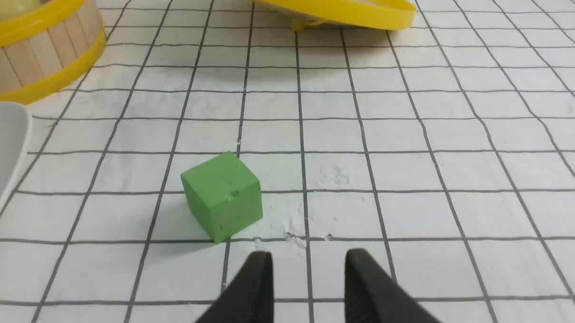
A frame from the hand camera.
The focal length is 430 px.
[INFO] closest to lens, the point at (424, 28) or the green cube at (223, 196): the green cube at (223, 196)
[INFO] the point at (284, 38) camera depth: 45.0 cm
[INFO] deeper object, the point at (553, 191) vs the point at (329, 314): the point at (553, 191)
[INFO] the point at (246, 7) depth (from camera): 50.3 cm
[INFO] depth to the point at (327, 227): 26.9 cm
